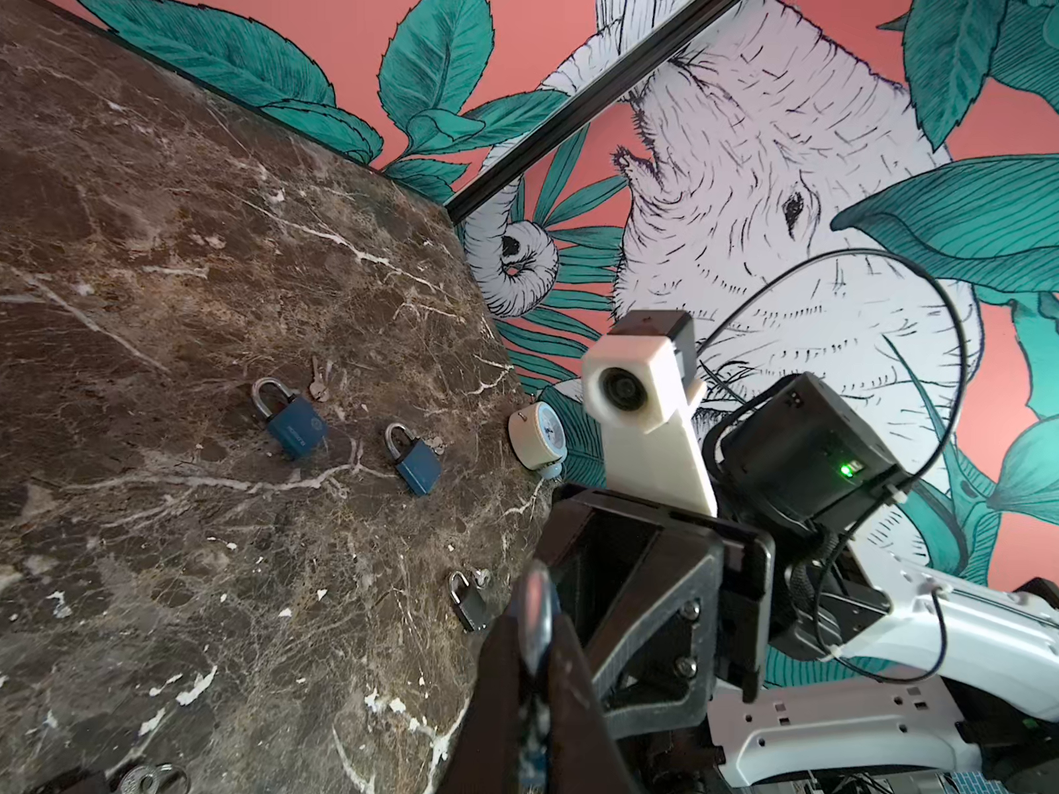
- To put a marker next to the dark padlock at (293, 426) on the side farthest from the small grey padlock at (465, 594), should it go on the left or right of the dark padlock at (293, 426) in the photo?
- Left
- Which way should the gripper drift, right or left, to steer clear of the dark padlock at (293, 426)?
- Right
